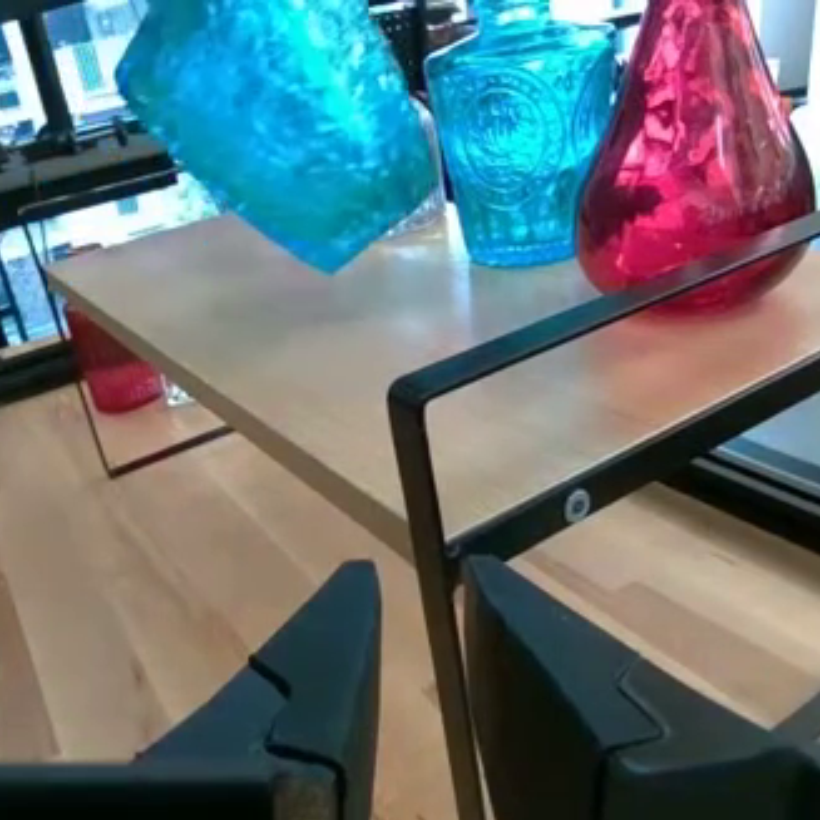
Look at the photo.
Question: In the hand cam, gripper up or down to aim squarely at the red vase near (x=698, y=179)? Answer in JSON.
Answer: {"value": "up"}

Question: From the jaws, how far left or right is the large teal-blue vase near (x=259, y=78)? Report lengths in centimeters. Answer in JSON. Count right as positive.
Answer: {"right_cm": -3.7}

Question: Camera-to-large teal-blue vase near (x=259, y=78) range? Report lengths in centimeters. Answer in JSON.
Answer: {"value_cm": 24.6}

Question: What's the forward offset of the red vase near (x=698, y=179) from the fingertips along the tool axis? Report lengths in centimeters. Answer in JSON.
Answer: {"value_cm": 14.4}

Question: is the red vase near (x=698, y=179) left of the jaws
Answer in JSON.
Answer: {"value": false}

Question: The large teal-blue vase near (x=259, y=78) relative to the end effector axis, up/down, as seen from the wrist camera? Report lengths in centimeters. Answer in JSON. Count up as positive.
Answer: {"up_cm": 7.5}

